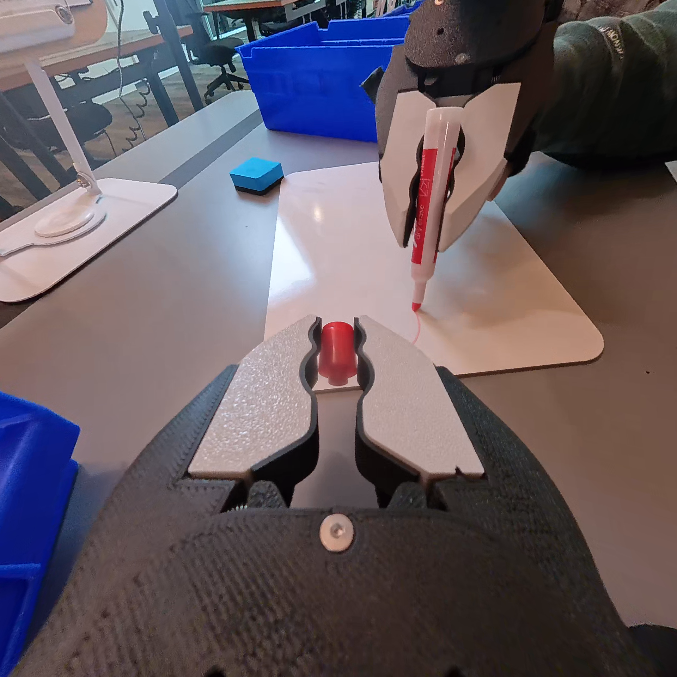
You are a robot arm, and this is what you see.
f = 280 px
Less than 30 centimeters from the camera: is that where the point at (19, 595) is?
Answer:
Yes
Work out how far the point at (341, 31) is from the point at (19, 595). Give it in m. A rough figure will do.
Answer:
0.76 meters
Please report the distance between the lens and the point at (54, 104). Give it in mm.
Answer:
303 millimeters
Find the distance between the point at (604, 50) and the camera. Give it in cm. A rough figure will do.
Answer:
21 centimeters
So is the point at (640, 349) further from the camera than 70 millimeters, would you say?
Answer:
Yes
